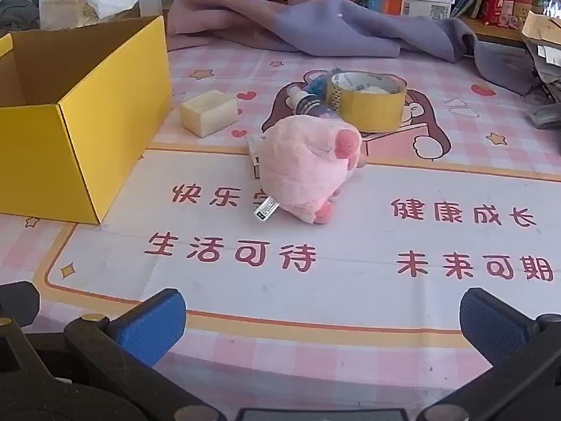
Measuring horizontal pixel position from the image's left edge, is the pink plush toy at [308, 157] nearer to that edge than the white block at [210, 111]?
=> no
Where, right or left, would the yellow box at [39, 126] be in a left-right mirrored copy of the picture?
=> right
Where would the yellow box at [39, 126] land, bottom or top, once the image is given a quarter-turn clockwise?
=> top
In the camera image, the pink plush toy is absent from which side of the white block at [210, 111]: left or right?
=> left
